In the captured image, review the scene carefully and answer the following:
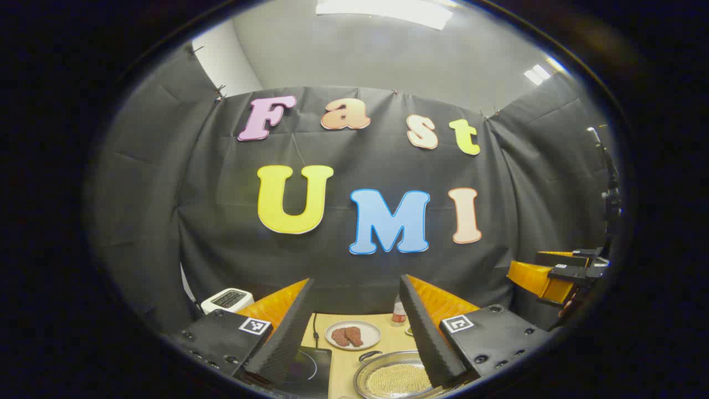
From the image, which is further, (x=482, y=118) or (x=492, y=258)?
(x=482, y=118)

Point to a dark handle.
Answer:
(370, 354)

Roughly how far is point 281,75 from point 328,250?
9.296 ft

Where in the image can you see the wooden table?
(343, 360)

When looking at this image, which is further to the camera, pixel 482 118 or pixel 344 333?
pixel 482 118

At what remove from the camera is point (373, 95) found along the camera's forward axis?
894 mm

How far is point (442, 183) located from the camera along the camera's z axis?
802 millimetres

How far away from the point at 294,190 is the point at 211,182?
50.2 centimetres

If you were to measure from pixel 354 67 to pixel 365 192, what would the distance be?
2236 mm

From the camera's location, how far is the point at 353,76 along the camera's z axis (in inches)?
73.49

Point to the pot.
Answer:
[360,379]

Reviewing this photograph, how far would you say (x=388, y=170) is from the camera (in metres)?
0.797

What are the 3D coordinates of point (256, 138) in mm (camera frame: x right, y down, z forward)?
(-517, -374, 779)

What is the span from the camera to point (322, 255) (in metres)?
0.719

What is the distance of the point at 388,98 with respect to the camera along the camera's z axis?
89.7cm

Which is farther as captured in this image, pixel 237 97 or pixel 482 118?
pixel 482 118

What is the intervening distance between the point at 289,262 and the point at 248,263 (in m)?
0.220

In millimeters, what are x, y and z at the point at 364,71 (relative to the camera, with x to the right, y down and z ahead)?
(144, -1994, 1785)

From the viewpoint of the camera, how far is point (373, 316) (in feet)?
2.235

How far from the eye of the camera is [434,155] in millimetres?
829

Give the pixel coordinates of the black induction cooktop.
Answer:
(307, 368)
